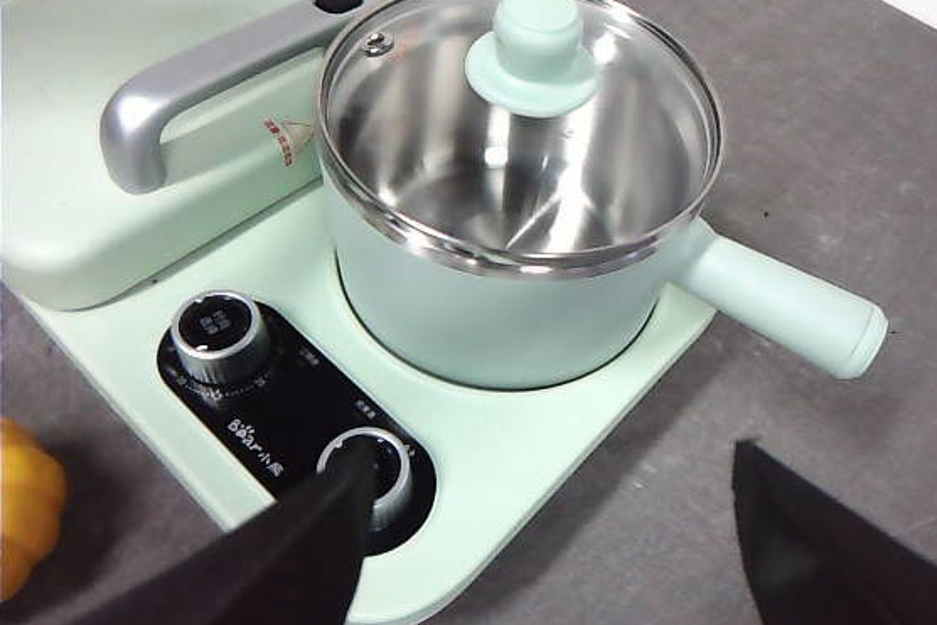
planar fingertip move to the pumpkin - Left: 199 millimetres, then down: 99 millimetres.
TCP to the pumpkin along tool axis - 140 millimetres.
